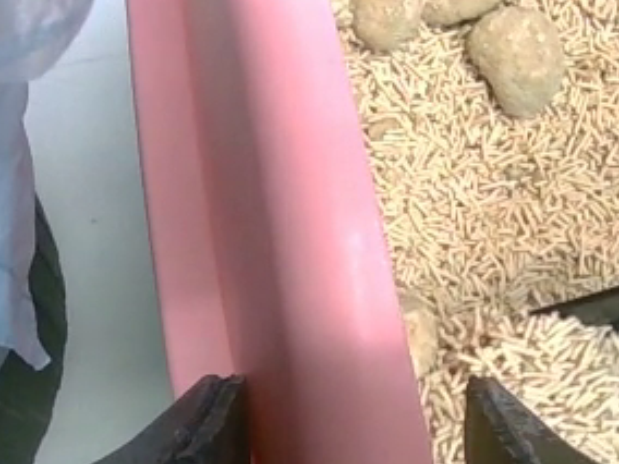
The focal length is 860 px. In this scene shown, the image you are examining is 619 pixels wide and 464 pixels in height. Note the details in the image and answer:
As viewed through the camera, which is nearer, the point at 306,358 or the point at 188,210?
the point at 306,358

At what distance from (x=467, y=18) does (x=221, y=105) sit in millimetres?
143

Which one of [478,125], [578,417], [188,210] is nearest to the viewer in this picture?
[188,210]

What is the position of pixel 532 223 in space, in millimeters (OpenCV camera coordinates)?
(65, -2, 244)

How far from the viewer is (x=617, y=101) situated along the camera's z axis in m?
0.26

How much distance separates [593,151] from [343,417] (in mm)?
176

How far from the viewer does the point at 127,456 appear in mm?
103

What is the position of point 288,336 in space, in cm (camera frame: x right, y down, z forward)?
(-0.3, 1.3, 10.9)

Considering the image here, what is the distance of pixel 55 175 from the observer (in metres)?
0.27

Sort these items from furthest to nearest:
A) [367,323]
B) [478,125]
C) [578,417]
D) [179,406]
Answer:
[478,125] → [578,417] → [179,406] → [367,323]

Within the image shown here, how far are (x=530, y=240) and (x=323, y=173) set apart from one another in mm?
148

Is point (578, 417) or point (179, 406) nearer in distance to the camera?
point (179, 406)

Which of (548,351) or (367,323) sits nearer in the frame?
(367,323)

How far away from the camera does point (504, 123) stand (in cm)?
25.6

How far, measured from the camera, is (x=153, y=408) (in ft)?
0.78

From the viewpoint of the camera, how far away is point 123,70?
28.0 cm

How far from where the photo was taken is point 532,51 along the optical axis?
24.8cm

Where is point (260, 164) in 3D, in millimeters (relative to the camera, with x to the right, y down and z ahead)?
(-6, -9, 113)

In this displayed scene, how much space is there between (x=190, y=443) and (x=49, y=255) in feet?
0.48

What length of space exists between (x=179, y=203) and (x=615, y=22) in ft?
0.56

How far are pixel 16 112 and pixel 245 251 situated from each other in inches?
1.93

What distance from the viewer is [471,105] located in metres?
0.26

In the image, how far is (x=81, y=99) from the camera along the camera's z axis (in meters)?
0.28
